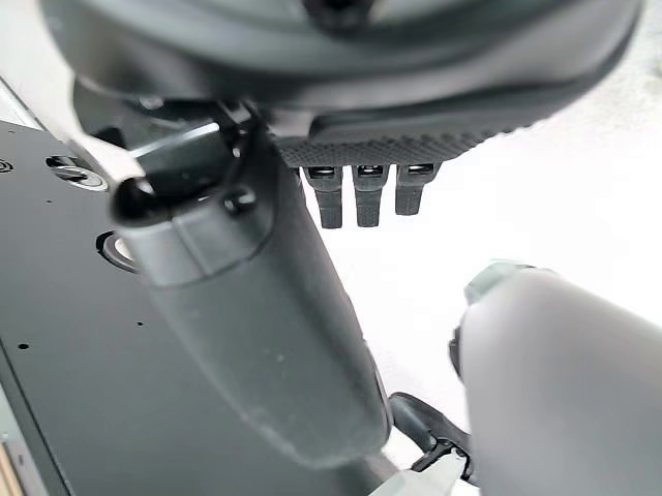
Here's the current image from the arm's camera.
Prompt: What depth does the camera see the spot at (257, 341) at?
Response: About 2.5 in.

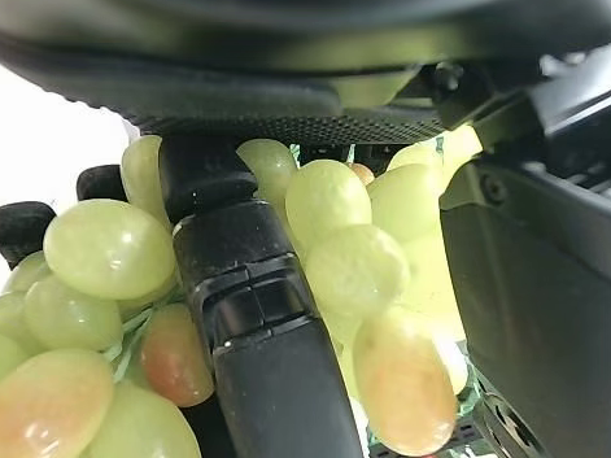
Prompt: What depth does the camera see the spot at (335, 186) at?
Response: About 3.6 in.

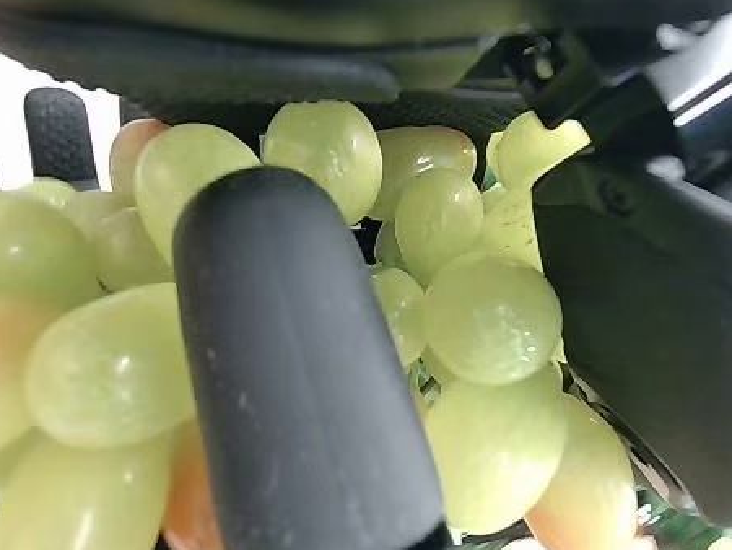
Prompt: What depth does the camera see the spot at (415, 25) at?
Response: About 2.0 in.

